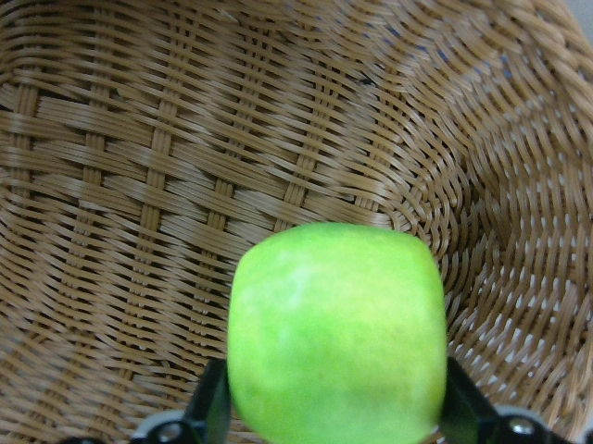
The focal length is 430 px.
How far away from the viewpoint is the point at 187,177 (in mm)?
199

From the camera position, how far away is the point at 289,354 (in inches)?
5.17

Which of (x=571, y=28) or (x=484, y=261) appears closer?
(x=571, y=28)

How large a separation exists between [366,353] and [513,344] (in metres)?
0.085

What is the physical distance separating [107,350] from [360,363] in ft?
0.455

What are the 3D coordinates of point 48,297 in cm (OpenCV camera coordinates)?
(-12.3, 3.8, 20.8)

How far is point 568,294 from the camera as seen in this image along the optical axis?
6.35 inches

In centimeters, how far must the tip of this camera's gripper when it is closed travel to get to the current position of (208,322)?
7.4

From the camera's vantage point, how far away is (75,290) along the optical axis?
0.205 meters

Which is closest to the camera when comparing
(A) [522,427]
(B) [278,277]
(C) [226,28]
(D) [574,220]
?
(A) [522,427]

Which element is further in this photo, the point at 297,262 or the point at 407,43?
the point at 407,43

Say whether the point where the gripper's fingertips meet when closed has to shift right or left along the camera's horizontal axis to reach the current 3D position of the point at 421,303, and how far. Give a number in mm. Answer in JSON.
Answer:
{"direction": "right", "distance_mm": 26}

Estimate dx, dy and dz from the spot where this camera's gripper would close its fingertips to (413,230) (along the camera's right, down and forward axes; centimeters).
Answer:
(4.1, -5.5, 3.9)

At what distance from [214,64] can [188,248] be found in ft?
0.280

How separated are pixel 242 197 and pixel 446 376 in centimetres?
11.4

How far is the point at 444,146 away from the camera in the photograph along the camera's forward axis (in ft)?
0.644

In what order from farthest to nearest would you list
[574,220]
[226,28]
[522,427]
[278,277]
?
[226,28]
[574,220]
[278,277]
[522,427]

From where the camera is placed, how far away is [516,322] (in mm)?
180

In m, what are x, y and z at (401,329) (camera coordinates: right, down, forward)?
(0.030, 0.034, 0.130)

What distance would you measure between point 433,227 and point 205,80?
0.408ft

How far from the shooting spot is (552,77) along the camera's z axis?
0.150 metres

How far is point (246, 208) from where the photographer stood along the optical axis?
7.91 inches

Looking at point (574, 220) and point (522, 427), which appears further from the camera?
point (574, 220)

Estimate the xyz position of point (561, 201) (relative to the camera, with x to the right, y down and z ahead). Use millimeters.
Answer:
(100, -7, 164)

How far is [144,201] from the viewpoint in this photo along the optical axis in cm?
20.0

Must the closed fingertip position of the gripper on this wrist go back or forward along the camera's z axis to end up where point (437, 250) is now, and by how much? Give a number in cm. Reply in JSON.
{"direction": "forward", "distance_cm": 4.3}
